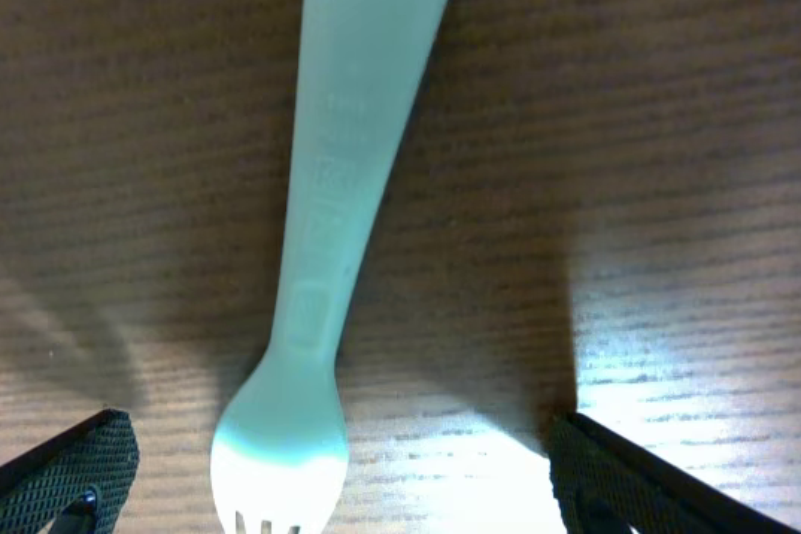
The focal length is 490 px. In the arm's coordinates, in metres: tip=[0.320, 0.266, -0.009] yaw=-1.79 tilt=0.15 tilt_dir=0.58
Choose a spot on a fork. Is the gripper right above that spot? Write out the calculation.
Fork: at (279, 445)
Where the gripper would land: (332, 438)
Error right in the image ≈ -0.010 m
Error up in the image ≈ 0.002 m
Image right, in the arm's axes = (cos(yaw), sin(yaw)) = (cos(-1.79), sin(-1.79)) = (-0.217, -0.976)
Image up, in the arm's axes = (-sin(yaw), cos(yaw)) = (0.976, -0.217)
Move = error right · image right + error up · image up = -0.010 · (-0.217, -0.976) + 0.002 · (0.976, -0.217) = (0.004, 0.009) m
Goal = tip + move = (0.320, 0.266) + (0.004, 0.009) = (0.324, 0.275) m
Length of the move = √(0.004² + 0.009²) = 0.010 m
Lined up (within 0.02 m)? 0.010 < 0.02, so yes
